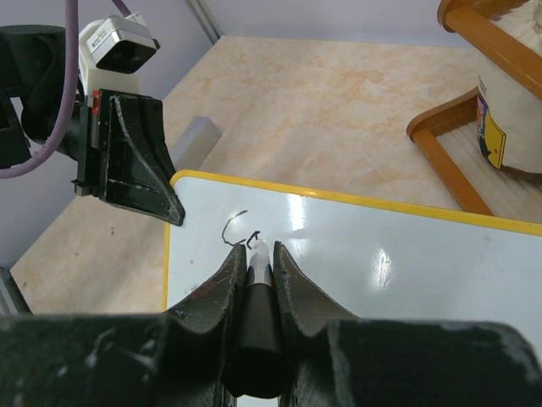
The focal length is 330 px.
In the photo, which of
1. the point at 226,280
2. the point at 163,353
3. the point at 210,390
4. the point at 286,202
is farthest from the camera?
the point at 286,202

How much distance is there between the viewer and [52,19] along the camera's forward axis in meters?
0.61

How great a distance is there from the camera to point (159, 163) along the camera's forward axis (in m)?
0.31

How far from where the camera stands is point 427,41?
529 millimetres

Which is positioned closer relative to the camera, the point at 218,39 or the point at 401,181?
the point at 401,181

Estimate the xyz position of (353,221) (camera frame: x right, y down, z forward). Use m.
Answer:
(0.052, 0.010, 0.210)

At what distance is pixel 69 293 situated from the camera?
544 millimetres

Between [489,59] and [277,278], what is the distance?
10.68 inches

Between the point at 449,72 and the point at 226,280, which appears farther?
the point at 449,72

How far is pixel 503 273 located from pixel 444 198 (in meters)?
0.23

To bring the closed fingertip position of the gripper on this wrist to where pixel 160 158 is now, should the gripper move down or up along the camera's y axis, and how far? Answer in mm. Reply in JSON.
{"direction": "up", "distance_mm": 65}

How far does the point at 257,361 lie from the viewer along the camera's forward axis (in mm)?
74

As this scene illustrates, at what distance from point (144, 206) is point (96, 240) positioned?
345mm

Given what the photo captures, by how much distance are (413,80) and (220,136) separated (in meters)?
0.33

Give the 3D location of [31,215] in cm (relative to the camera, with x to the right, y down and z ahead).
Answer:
(-50.4, 2.0, 69.3)

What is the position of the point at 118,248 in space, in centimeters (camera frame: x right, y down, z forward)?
(-25.6, 7.1, 55.5)

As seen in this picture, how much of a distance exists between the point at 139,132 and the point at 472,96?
367 mm

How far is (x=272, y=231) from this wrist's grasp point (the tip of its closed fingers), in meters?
0.10

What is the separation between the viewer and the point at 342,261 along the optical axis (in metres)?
0.22

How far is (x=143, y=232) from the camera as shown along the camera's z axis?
550 mm

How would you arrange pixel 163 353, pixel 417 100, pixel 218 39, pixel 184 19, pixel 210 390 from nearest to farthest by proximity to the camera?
pixel 163 353
pixel 210 390
pixel 417 100
pixel 184 19
pixel 218 39

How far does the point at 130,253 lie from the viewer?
536mm

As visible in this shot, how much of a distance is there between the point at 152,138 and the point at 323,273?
7.97 inches

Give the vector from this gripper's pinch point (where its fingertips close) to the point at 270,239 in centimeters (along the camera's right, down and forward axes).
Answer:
(0.4, 0.5, 10.0)

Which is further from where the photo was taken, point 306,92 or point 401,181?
point 306,92

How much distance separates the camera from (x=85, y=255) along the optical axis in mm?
581

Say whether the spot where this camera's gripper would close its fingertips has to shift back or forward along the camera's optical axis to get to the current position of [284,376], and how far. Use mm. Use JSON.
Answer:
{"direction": "back", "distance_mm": 75}
